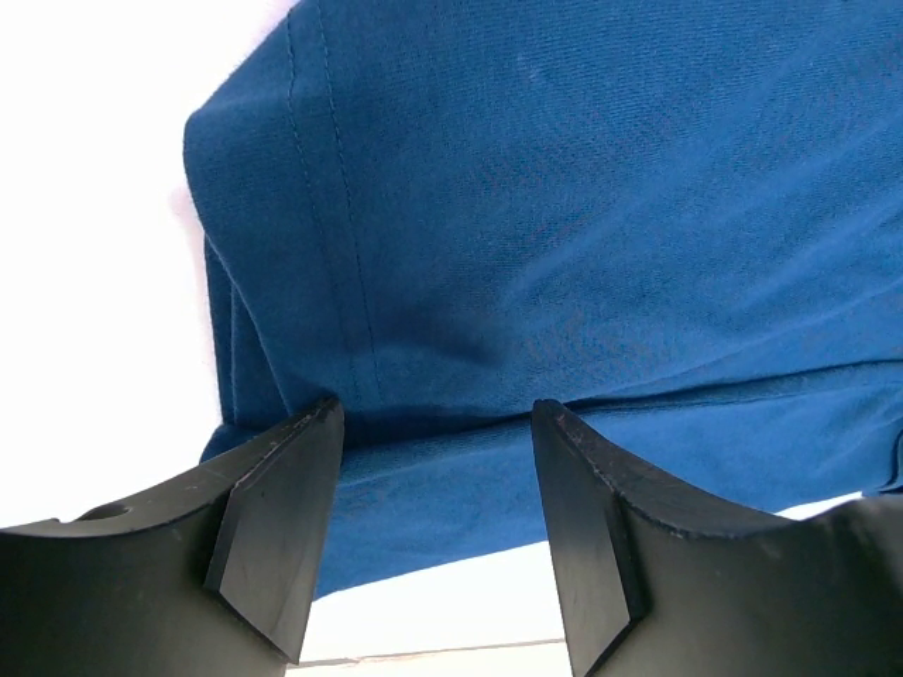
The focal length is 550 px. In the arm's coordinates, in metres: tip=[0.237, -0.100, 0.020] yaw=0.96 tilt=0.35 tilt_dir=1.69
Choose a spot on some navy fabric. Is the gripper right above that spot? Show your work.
Navy fabric: at (622, 210)
Where the gripper would land: (431, 398)
Gap right in the picture ≈ 0.051 m
Gap up in the picture ≈ 0.048 m
Picture right, in the arm's axes = (cos(yaw), sin(yaw)) = (cos(0.96), sin(0.96)) = (0.574, 0.819)
Picture up, in the arm's axes = (-sin(yaw), cos(yaw)) = (-0.819, 0.574)
Move = gap right · picture right + gap up · picture up = 0.051 · (0.574, 0.819) + 0.048 · (-0.819, 0.574) = (-0.010, 0.069) m
Goal = tip + move = (0.237, -0.100) + (-0.010, 0.069) = (0.227, -0.031) m
Distance to move = √((-0.010)² + 0.069²) = 0.070 m
Lined up (within 0.02 m)? 0.070 ≥ 0.02, so no
